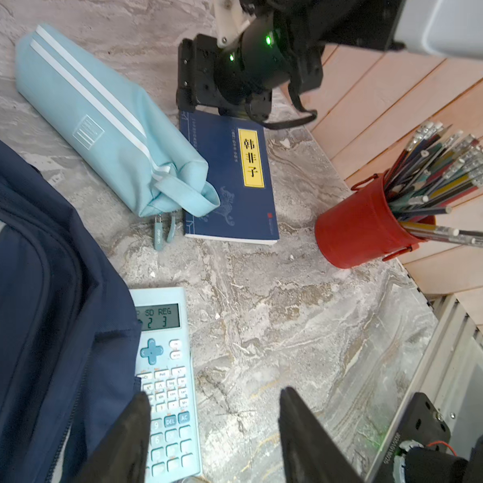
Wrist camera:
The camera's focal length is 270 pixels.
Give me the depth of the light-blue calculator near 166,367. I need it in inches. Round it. 10 in
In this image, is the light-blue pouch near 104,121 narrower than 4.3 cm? no
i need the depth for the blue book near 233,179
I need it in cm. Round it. 38 cm
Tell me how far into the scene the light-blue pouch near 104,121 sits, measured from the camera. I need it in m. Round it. 0.28 m
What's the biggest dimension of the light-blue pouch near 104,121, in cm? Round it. 25 cm
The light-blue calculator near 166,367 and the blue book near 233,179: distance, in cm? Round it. 24 cm
